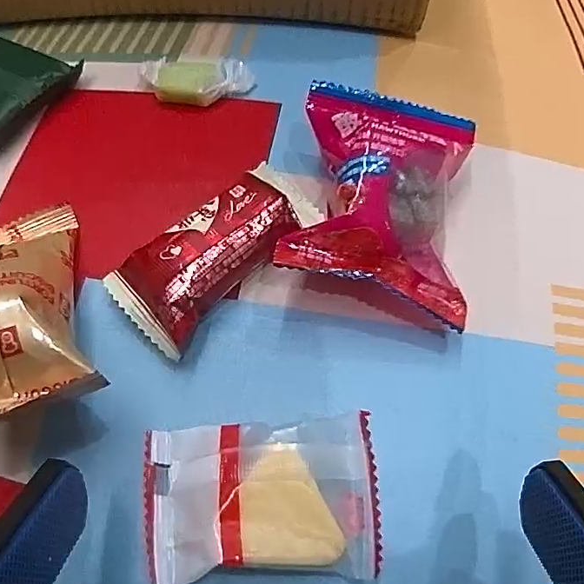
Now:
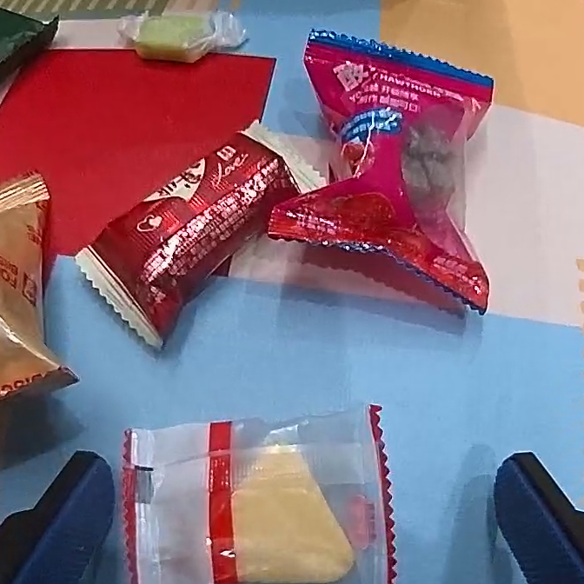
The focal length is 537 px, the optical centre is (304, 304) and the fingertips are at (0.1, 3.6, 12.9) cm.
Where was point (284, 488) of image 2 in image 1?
[285, 482]
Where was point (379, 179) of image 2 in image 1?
[369, 216]
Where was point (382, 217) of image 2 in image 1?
[372, 249]
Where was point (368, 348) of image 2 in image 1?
[359, 362]
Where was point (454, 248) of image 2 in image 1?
[436, 276]
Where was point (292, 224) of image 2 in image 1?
[294, 254]
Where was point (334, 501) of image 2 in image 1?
[328, 494]
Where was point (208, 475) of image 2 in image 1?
[218, 469]
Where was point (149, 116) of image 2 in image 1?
[167, 155]
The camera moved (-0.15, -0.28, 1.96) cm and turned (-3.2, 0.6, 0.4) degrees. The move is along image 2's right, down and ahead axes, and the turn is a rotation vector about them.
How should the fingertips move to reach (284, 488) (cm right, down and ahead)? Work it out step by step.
Match in image 1: (285, 482)
Lens distortion: small
Corrected for the turn = (285, 482) rotated by (3.2, -0.6, -0.4) degrees = (281, 449)
Shift in y = 449 - 488 = -39 px
Pixels from centre = 449 - 304 = 145 px
Depth = (focal length · move down - pixels from centre · move ahead) / shift = (537 · (-0.28) - 145 · 1.96) / (-39) = (-150.36 - 284.2) / (-39) = -434.56 / (-39) = 11.1 cm
Right of the camera ≈ -0.4 cm
Down from the camera ≈ 4.0 cm
From the fingertips = (right, down, depth) - fingertips = (-0.4, 4.0, 11.1) - (0.1, 3.6, 12.9) = (-0.5, 0.4, -1.8) cm
Between the fingers? yes
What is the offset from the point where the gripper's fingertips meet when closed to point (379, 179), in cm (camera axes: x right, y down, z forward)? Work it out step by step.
Match in image 1: (369, 216)
Lens distortion: small
Corrected for the turn = (369, 216) rotated by (3.2, -0.6, -0.4) degrees = (363, 185)
Shift in x = 363 - 379 = -16 px
Pixels from centre = 363 - 304 = 59 px
Depth = (focal length · move right - pixels from centre · move ahead) / shift = (537 · (-0.15) - 59 · 1.96) / (-16) = (-80.55 - 115.64) / (-16) = -196.19 / (-16) = 12.3 cm
Right of the camera = (x - centre x) · depth / focal length = (379 - 304) · 12.3 / 537 = 1.7 cm
Down from the camera = (y - centre y) · depth / focal length = (179 - 304) · 12.3 / 537 = -2.9 cm
From the fingertips = (right, down, depth) - fingertips = (1.7, -2.9, 12.3) - (0.1, 3.6, 12.9) = (1.6, -6.5, -0.6) cm
Between the fingers? no
